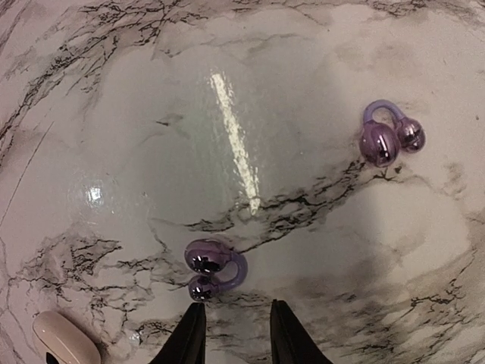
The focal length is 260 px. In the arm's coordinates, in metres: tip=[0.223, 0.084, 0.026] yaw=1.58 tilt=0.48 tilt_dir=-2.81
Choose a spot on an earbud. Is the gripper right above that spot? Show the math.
Earbud: at (208, 255)
Going straight down, the gripper lands at: (245, 294)
Offset right in the picture ≈ -0.013 m
Offset up in the picture ≈ 0.021 m
Picture right, in the arm's axes = (cos(yaw), sin(yaw)) = (cos(1.58), sin(1.58)) = (-0.009, 1.000)
Picture up, in the arm's axes = (-sin(yaw), cos(yaw)) = (-1.000, -0.009)
Move = offset right × picture right + offset up × picture up = -0.013 × (-0.009, 1.000) + 0.021 × (-1.000, -0.009) = (-0.021, -0.013) m
Target = tip + move = (0.223, 0.084) + (-0.021, -0.013) = (0.202, 0.071) m
Length of the move = √((-0.021)² + (-0.013)²) = 0.025 m
Lined up (within 0.02 m)? 0.025 ≥ 0.02, so no
